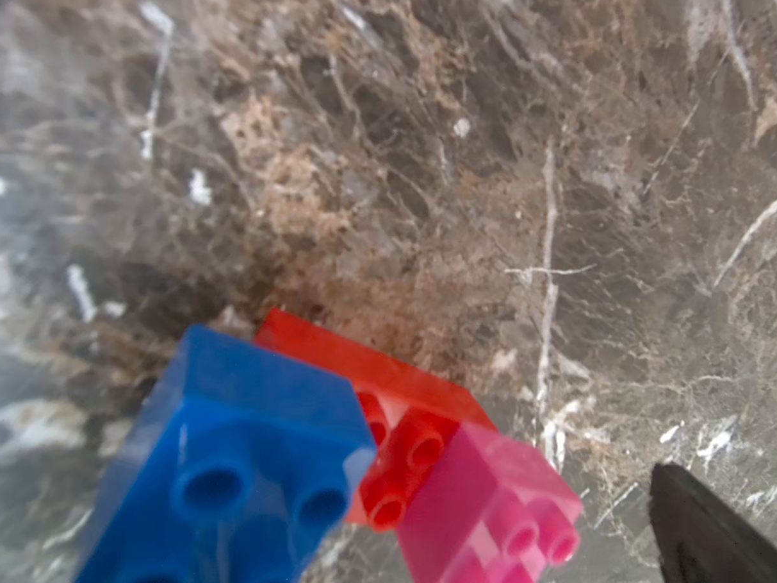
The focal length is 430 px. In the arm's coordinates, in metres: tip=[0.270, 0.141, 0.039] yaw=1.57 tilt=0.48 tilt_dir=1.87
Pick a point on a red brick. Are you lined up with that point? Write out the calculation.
Red brick: at (364, 370)
Where the gripper would land: (445, 493)
Offset right in the image ≈ -0.012 m
Offset up in the image ≈ 0.024 m
Image right, in the arm's axes = (cos(yaw), sin(yaw)) = (cos(1.57), sin(1.57)) = (0.001, 1.000)
Image up, in the arm's axes = (-sin(yaw), cos(yaw)) = (-1.000, 0.001)
Move = offset right × image right + offset up × image up = -0.012 × (0.001, 1.000) + 0.024 × (-1.000, 0.001) = (-0.024, -0.012) m
Goal = tip + move = (0.270, 0.141) + (-0.024, -0.012) = (0.246, 0.129) m
Distance to move = √((-0.024)² + (-0.012)²) = 0.027 m
Lined up (within 0.02 m)? 0.027 ≥ 0.02, so no
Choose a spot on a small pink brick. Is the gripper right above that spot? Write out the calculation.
Small pink brick: at (489, 489)
Where the gripper would land: (445, 493)
Offset right in the image ≈ 0.007 m
Offset up in the image ≈ 0.005 m
Image right, in the arm's axes = (cos(yaw), sin(yaw)) = (cos(1.57), sin(1.57)) = (0.001, 1.000)
Image up, in the arm's axes = (-sin(yaw), cos(yaw)) = (-1.000, 0.001)
Move = offset right × image right + offset up × image up = 0.007 × (0.001, 1.000) + 0.005 × (-1.000, 0.001) = (-0.005, 0.007) m
Goal = tip + move = (0.270, 0.141) + (-0.005, 0.007) = (0.265, 0.148) m
Distance to move = √((-0.005)² + 0.007²) = 0.009 m
Lined up (within 0.02 m)? 0.009 < 0.02, so yes
